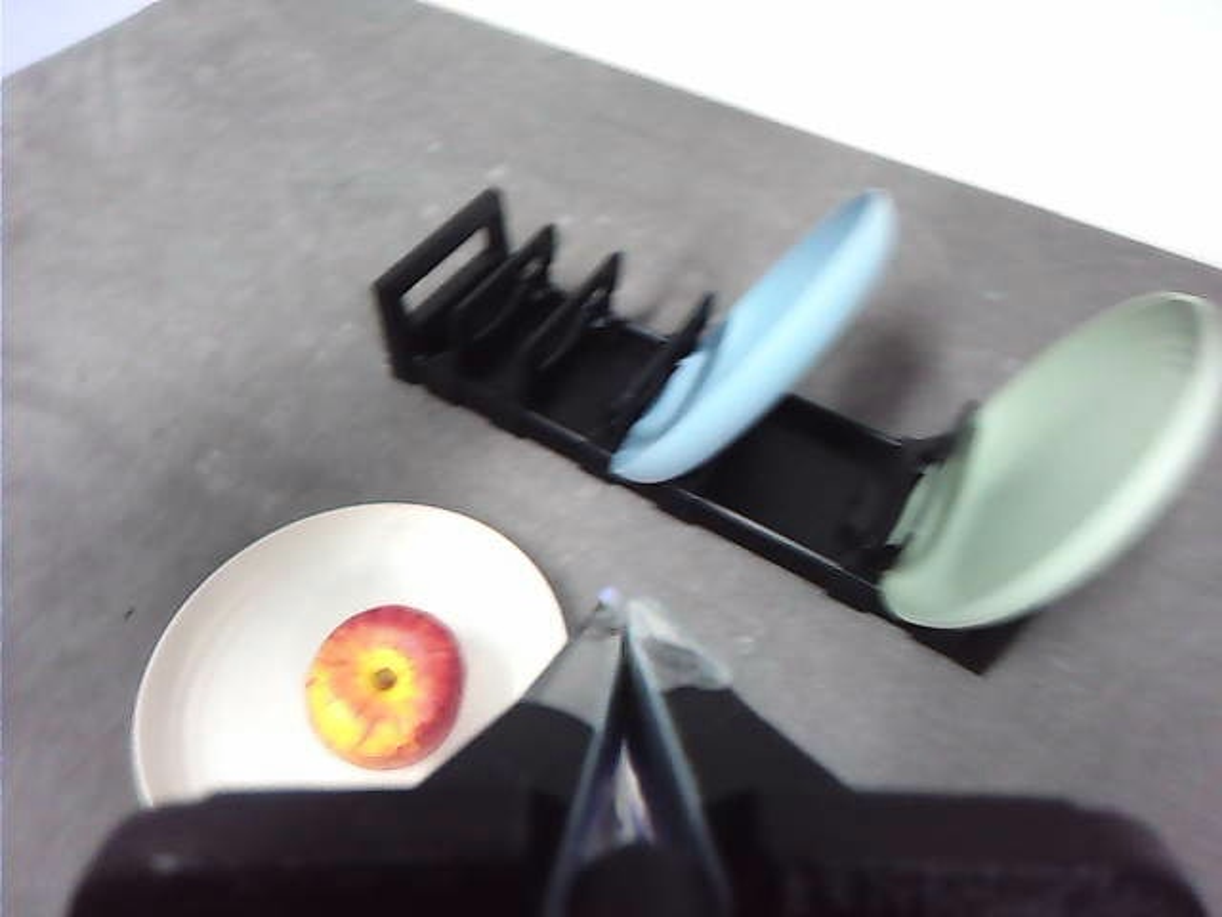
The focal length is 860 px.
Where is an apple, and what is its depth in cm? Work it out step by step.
Location: (384, 682)
Opposite edges: (384, 606), (384, 768)
Apparent size = 768 - 606 = 162 px
True size ~ 6.9 cm
Depth = focal length * true size / apparent size = 860 * 6.9 / 162 = 36.6 cm
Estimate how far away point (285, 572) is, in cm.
45.6
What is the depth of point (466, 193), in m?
0.687
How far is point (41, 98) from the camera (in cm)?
73.6
